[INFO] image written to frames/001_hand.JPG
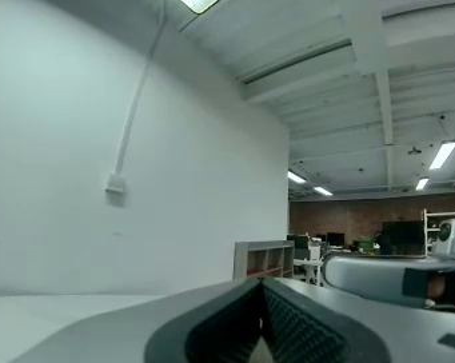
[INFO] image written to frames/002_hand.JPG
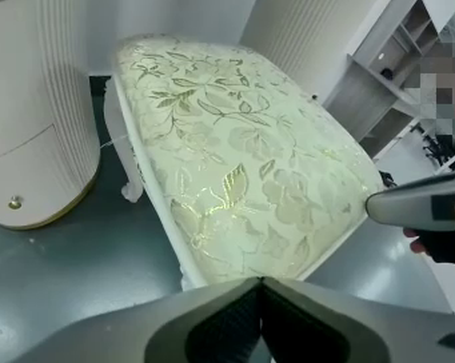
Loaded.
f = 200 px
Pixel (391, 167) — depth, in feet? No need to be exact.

7 feet

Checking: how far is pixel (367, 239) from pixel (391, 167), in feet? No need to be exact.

8 feet

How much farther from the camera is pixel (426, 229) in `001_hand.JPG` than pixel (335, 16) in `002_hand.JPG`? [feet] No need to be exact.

11 feet

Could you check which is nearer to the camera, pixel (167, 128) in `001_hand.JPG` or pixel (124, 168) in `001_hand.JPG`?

pixel (124, 168) in `001_hand.JPG`

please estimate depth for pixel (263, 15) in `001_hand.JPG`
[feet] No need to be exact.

4 feet

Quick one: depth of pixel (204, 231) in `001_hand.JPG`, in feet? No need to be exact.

5 feet

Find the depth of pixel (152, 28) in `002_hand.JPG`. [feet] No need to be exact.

2 feet

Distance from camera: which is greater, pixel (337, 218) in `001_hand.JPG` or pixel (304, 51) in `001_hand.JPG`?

pixel (337, 218) in `001_hand.JPG`

